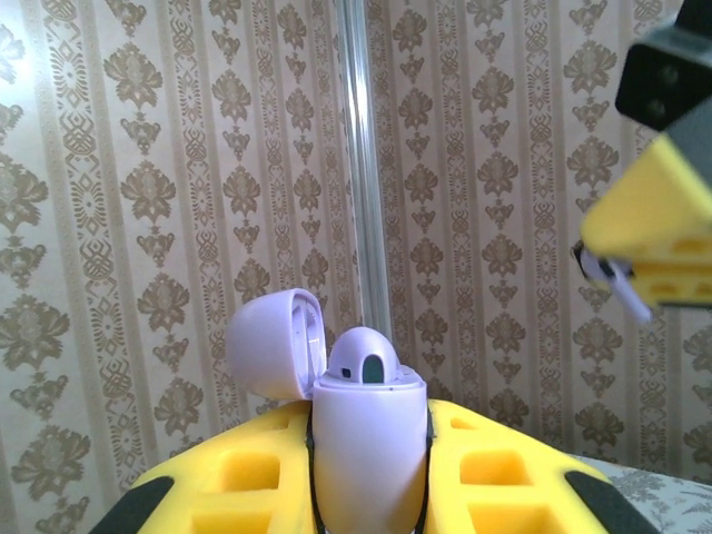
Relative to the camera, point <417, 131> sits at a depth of 79 cm.
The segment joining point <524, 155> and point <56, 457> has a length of 73 cm.
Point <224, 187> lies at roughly 61 cm from the camera.
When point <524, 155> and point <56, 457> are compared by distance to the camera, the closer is point <56, 457>.
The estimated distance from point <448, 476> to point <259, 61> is 71 cm.
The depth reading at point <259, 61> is 66 cm.
